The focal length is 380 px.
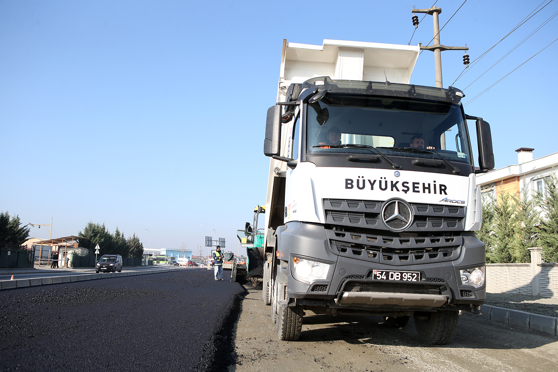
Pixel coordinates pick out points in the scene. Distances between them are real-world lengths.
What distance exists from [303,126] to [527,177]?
906 inches

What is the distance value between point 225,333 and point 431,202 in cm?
332

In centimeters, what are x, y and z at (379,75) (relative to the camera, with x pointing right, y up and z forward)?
(204, 223, 773)

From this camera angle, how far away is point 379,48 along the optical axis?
743 cm

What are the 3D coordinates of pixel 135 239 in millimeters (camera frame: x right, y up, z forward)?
(-28308, -10537, 75750)

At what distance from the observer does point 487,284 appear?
45.0 ft

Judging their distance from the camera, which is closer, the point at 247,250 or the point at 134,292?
the point at 134,292

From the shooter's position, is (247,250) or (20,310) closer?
(20,310)

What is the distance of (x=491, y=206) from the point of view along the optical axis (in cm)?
1692

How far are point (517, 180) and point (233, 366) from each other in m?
24.8

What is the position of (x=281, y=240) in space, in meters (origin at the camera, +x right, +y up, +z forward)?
(0.03, -0.71, 5.00)

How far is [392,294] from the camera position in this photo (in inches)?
164

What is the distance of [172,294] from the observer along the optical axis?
34.4ft

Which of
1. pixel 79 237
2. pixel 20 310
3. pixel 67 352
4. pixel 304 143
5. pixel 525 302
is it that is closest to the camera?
pixel 67 352

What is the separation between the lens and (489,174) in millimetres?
25672

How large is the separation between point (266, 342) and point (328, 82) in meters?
3.54

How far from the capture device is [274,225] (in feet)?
26.6

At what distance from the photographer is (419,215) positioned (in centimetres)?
435

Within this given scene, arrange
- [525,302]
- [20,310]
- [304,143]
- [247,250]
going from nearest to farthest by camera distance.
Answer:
[304,143], [20,310], [525,302], [247,250]

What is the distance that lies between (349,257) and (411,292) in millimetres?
795

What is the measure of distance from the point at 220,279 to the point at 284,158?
47.7 ft

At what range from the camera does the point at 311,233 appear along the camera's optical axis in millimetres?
4289

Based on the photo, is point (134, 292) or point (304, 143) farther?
point (134, 292)
